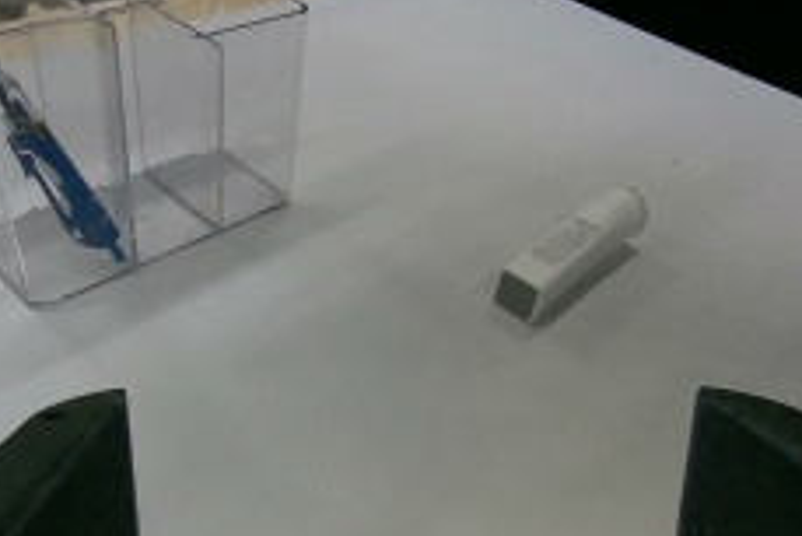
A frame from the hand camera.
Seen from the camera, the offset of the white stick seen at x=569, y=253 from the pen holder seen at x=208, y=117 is 14.0 centimeters right, 4.6 centimeters down and 2.8 centimeters forward.
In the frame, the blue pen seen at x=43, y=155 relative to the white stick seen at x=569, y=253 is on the left.
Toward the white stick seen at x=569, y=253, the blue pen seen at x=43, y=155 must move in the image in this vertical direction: down.
